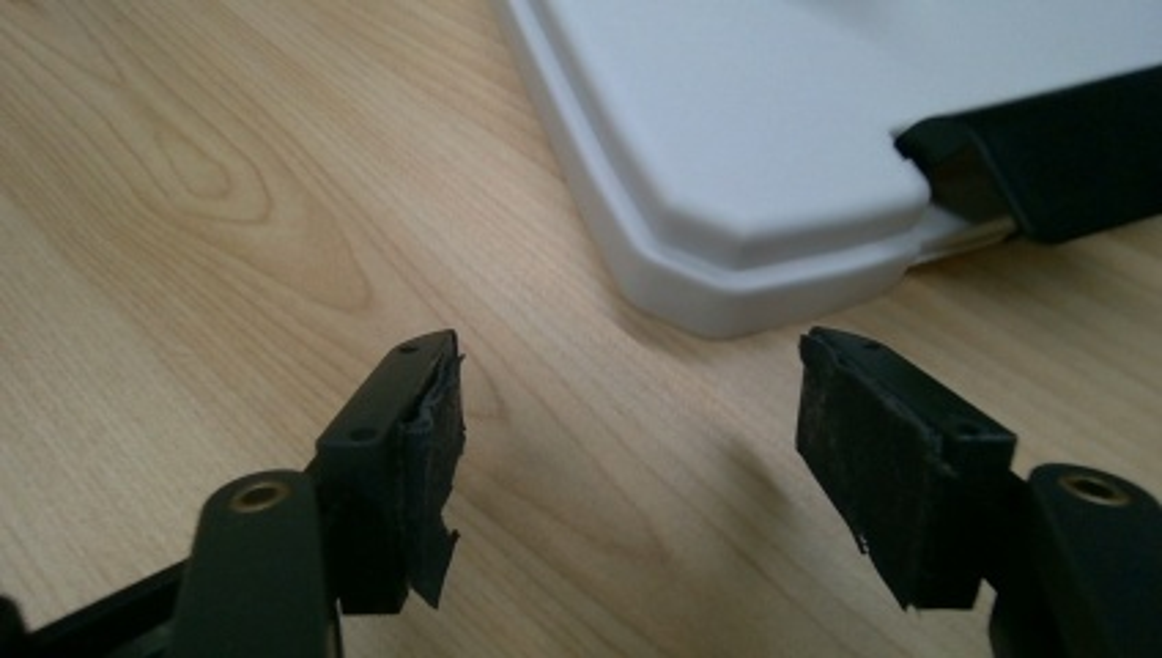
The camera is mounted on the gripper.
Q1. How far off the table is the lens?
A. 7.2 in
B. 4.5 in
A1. B

